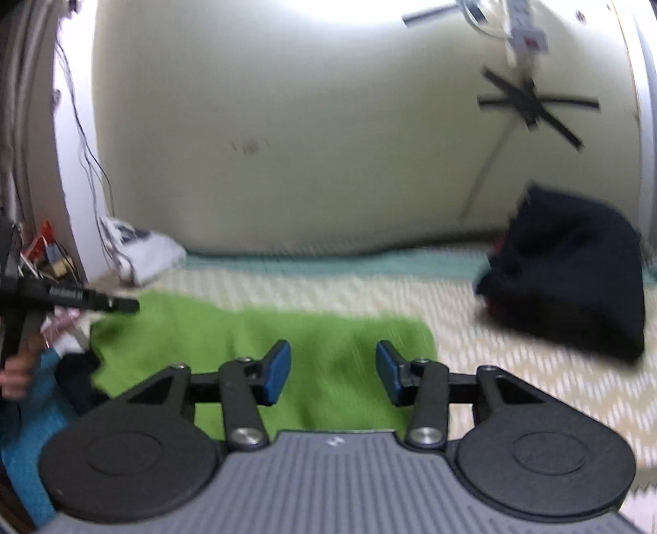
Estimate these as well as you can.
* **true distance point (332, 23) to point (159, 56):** 44 centimeters
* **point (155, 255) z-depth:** 56 centimeters
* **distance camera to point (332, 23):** 39 centimeters
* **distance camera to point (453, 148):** 44 centimeters
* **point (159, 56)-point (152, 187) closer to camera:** point (159, 56)
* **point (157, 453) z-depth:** 4 centimeters
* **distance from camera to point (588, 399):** 19 centimeters
